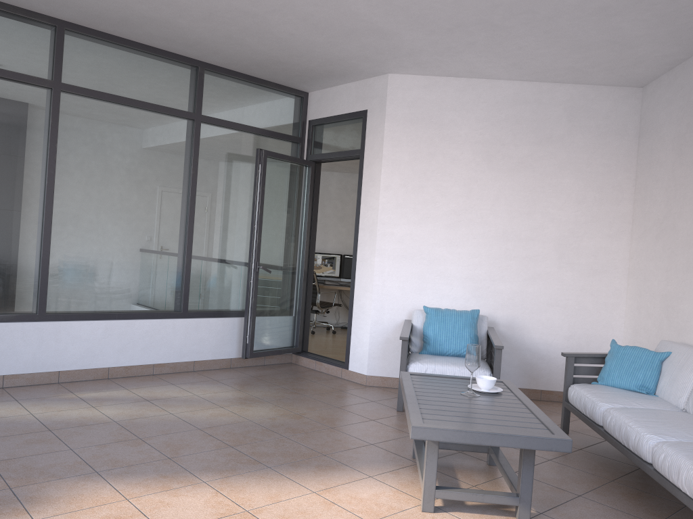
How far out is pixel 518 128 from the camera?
18.0 feet

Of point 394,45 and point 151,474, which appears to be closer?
point 151,474

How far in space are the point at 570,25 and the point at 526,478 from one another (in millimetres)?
3029

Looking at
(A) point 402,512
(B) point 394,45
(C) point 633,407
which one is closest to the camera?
(A) point 402,512

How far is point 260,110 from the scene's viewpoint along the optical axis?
6.05 meters

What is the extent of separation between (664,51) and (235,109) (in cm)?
372

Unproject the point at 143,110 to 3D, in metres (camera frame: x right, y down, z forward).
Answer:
(-1.78, -1.31, 5.25)

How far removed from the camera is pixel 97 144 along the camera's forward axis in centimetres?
500

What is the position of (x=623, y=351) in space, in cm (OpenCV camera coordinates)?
(197, 66, 426)

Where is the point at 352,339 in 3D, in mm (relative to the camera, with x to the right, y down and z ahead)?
(61, 765, 5726)

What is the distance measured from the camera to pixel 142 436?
3.69m

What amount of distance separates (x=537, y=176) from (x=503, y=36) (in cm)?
148

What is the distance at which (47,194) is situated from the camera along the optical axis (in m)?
4.75

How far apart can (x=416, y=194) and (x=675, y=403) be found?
8.87 feet

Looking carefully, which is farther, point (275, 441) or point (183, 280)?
point (183, 280)

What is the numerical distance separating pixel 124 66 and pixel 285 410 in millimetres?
3193

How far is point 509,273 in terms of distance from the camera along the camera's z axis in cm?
549

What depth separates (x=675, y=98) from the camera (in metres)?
4.78

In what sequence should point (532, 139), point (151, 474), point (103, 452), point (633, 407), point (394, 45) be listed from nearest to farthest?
1. point (151, 474)
2. point (103, 452)
3. point (633, 407)
4. point (394, 45)
5. point (532, 139)

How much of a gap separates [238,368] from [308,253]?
1370 millimetres

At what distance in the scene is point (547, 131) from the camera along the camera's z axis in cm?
546

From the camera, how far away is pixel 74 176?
16.1 ft
